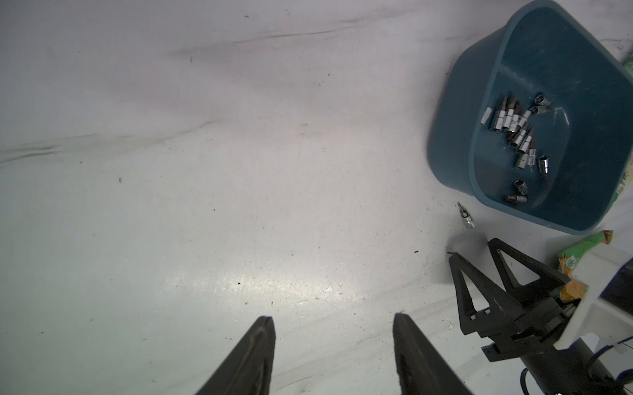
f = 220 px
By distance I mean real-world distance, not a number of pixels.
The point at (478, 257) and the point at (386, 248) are 156 millimetres apart.
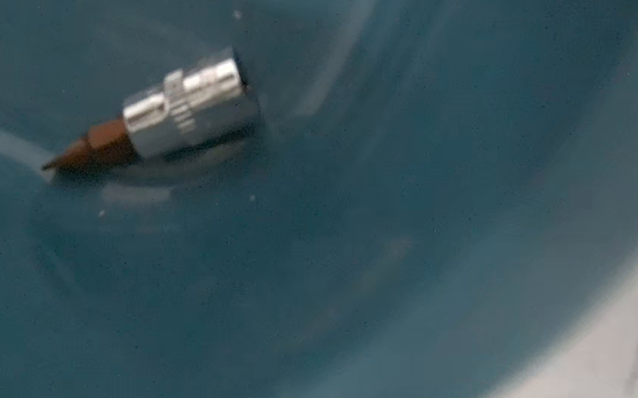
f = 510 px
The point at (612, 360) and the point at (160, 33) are 90 millimetres apart.
